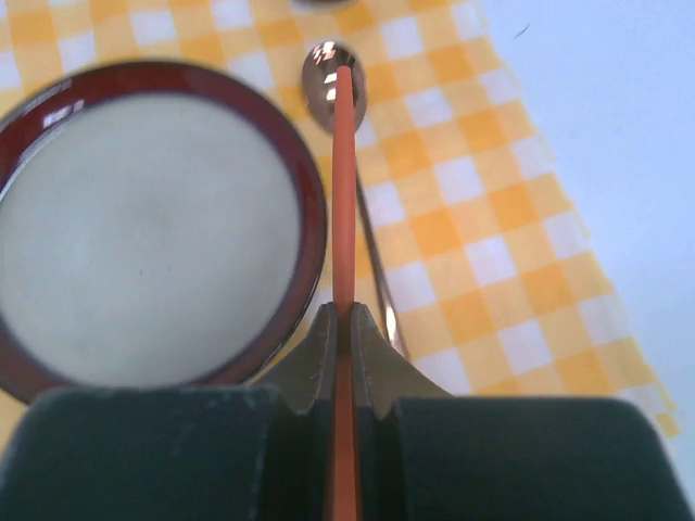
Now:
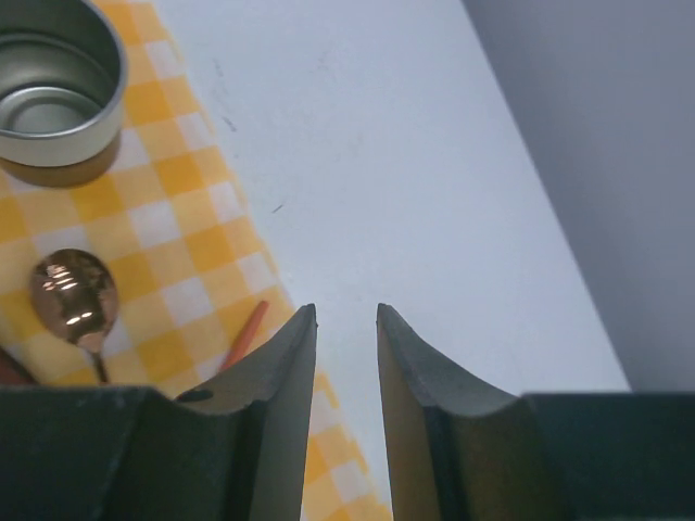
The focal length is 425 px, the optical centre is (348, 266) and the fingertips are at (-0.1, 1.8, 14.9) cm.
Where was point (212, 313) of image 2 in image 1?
[452, 120]
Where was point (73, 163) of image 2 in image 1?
out of view
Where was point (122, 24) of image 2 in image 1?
out of view
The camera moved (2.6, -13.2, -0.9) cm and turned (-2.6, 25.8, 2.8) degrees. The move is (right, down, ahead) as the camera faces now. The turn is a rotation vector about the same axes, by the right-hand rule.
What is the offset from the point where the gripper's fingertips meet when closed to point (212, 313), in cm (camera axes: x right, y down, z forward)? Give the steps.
In image 1: (452, 120)
Lens distortion: small
With the camera's turn undone = (452, 120) rotated by (2.6, -25.8, -2.8) degrees = (249, 98)
Disparity in y = 98 − 313 = -215 px
Pixels from centre = 98 − 266 = -168 px
Depth = (focal length × move down − pixels from centre × move ahead) / disparity = (425 × (-13.2) − (-168) × (-0.9)) / (-215) = (-5610 − 151.2) / (-215) = -5761.2 / (-215) = 26.8 cm
Right of the camera = (x − centre x) × depth / focal length = (212 − 348) × 26.8 / 425 = -8.6 cm
Down from the camera = (y − centre y) × depth / focal length = (313 − 266) × 26.8 / 425 = 3.0 cm
Offset = (right, down, depth) − fingertips = (-8.6, 3.0, 26.8) − (-0.1, 1.8, 14.9) = (-8.5, 1.2, 11.9) cm
Between the fingers? no
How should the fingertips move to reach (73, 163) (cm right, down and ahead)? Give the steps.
In image 1: out of view, so can't triangulate
Depth ≈ 21.0 cm
Right of the camera ≈ -13.8 cm
Down from the camera ≈ -5.1 cm
Offset = (right, down, depth) − fingertips = (-13.8, -5.1, 21.0) − (-0.1, 1.8, 14.9) = (-13.7, -6.9, 6.1) cm
Between the fingers? no
